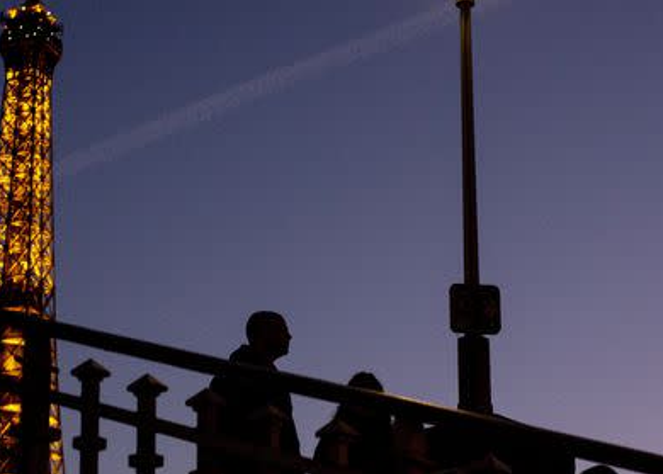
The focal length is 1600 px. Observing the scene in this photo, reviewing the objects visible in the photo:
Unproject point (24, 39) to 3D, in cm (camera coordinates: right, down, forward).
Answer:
(-1015, -653, 5270)

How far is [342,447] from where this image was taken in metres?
4.54

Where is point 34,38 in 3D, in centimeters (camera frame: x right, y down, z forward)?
(-984, -661, 5288)

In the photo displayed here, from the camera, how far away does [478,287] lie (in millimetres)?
8759

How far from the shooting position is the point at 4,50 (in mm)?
53153

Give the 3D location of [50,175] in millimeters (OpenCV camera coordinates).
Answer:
(-8707, -1901, 49265)

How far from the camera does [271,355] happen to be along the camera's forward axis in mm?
7107

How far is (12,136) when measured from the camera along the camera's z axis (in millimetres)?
48948

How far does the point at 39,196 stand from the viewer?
48.5 m

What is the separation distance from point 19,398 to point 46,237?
1716 inches

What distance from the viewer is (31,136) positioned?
1928 inches

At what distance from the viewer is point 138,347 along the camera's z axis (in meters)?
4.78

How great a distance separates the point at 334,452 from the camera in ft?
15.0

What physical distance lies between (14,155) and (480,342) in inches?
1630
